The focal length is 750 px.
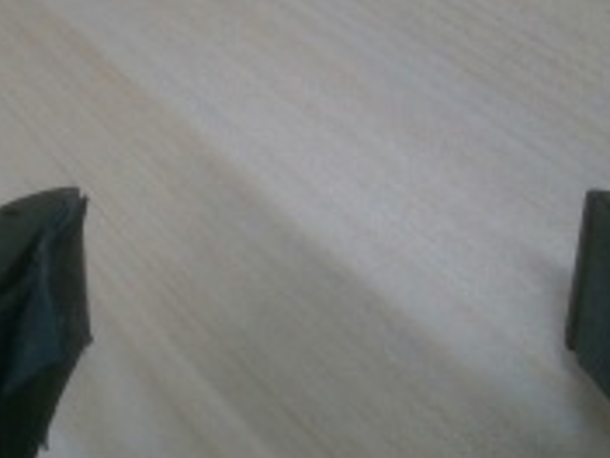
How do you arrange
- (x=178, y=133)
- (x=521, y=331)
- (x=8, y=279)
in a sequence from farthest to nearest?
(x=178, y=133), (x=521, y=331), (x=8, y=279)

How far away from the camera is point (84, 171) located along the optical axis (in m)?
0.140

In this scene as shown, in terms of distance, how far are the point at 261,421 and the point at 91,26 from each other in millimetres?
87

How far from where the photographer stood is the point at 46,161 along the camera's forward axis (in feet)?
0.466

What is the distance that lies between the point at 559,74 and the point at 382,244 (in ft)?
0.139

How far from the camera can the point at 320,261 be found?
12.6 cm

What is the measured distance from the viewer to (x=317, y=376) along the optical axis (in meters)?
0.121

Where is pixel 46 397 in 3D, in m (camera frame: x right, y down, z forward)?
(-0.029, 0.019, 0.083)

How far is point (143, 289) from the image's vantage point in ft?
0.427

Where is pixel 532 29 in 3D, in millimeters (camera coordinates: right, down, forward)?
(40, -35, 134)

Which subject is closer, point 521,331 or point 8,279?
point 8,279

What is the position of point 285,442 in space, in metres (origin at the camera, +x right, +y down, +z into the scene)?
(-0.003, 0.033, 0.118)

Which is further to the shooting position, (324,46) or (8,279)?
(324,46)

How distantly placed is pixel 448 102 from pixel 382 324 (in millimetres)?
41

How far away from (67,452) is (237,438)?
2.9 cm

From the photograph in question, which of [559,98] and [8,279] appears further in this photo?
[559,98]

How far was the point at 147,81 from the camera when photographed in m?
0.144

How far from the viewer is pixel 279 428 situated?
0.389ft

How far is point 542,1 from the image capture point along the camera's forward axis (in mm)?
135

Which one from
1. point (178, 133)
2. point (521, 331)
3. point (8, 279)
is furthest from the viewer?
point (178, 133)

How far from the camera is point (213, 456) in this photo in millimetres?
119

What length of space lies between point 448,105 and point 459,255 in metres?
0.027

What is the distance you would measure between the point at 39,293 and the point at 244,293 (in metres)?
0.051
